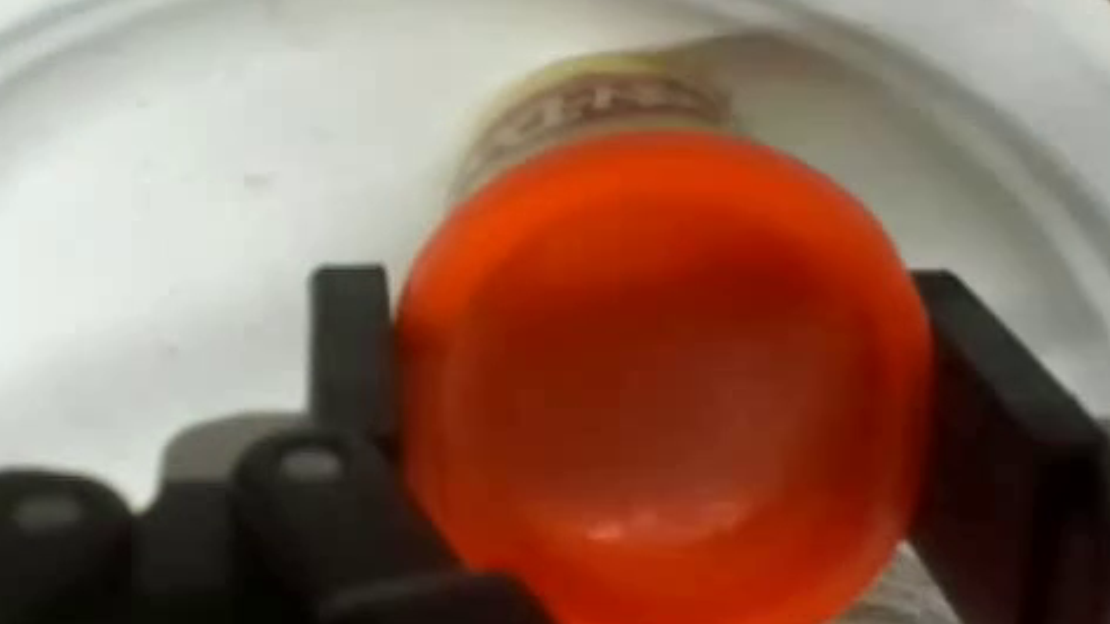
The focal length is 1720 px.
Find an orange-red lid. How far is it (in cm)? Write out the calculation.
Location: (672, 430)
Opposite edges: (453, 199), (883, 570)
Size in pixels = √((883 − 453)² + (570 − 199)²) = 568 px
Physical size ≈ 5.2 cm
Depth = focal length × physical size ÷ size in pixels = 1720 × 5.2 ÷ 568 = 15.7 cm
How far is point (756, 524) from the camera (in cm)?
15.6
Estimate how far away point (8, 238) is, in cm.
21.7
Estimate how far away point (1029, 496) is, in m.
0.132
